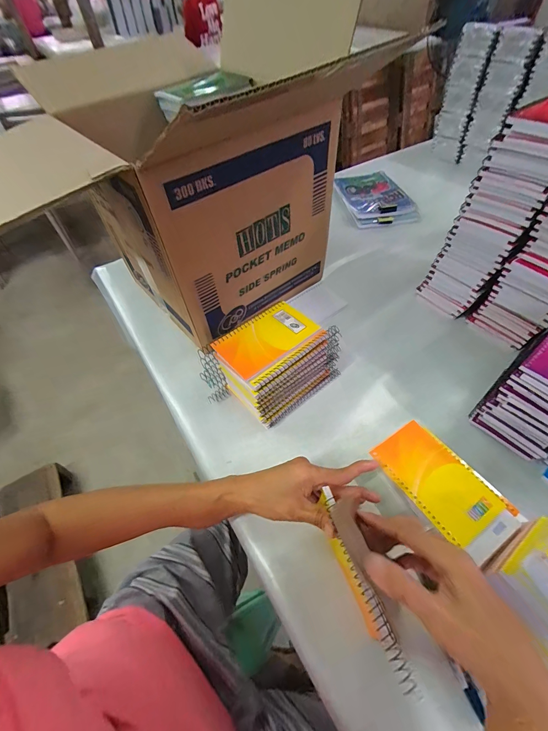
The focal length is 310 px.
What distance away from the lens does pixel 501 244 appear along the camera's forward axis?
45.0 cm

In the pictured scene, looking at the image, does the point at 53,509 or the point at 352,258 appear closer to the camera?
the point at 53,509

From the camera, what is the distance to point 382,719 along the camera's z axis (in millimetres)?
269

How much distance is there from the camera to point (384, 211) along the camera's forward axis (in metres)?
0.774

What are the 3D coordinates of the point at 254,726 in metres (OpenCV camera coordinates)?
(-0.024, 0.443, 0.376)

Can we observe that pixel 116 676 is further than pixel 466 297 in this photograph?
No

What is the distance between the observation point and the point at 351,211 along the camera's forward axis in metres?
0.783

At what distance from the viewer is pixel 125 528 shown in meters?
0.333

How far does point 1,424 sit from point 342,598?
189.9 cm

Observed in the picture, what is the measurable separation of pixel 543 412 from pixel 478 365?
0.479 feet

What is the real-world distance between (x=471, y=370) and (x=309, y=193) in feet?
1.257

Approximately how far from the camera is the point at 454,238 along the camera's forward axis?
501 millimetres

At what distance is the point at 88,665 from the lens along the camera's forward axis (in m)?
0.333

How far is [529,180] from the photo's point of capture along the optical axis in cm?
39.6

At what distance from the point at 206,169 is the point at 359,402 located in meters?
0.368

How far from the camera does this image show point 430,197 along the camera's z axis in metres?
1.062

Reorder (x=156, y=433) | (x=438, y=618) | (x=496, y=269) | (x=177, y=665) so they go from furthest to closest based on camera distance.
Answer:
(x=156, y=433) → (x=496, y=269) → (x=177, y=665) → (x=438, y=618)

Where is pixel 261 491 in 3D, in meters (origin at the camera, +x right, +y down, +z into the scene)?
(-0.013, 0.133, 0.325)

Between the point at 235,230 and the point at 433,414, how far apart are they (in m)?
0.392

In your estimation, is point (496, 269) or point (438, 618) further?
point (496, 269)

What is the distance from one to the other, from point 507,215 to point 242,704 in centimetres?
73.3

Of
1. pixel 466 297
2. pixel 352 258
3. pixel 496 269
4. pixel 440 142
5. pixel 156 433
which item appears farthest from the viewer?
pixel 156 433

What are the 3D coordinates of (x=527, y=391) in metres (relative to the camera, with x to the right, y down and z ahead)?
(0.307, 0.032, 0.373)
